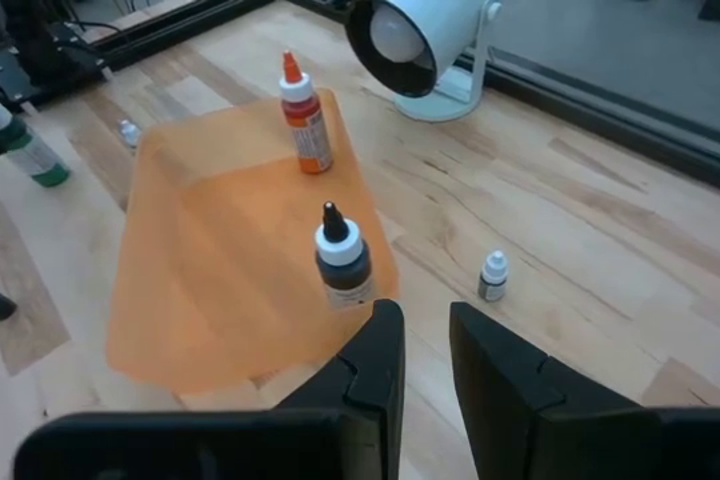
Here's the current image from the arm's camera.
[request] The orange sheet at pixel (222, 314): nearer than 0.5m to the end effector's fingertips?
[reply] Yes
